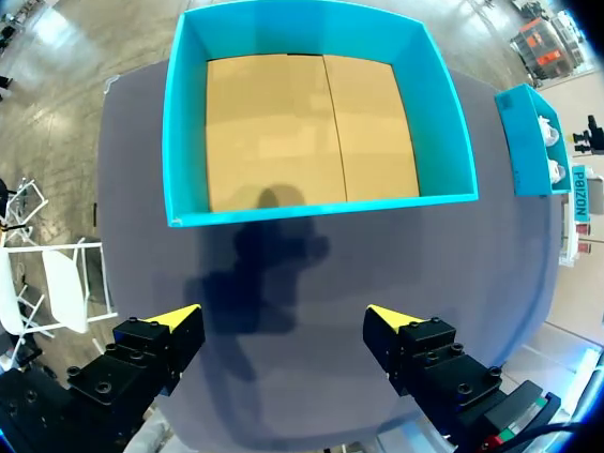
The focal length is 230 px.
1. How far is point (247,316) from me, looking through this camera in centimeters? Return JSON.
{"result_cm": 34.6}
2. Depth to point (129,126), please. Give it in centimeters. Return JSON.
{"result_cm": 29.4}
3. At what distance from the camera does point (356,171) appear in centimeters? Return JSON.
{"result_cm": 34.9}
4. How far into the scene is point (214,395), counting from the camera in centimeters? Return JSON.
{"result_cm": 34.8}
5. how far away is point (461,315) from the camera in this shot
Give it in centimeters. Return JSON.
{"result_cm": 41.5}
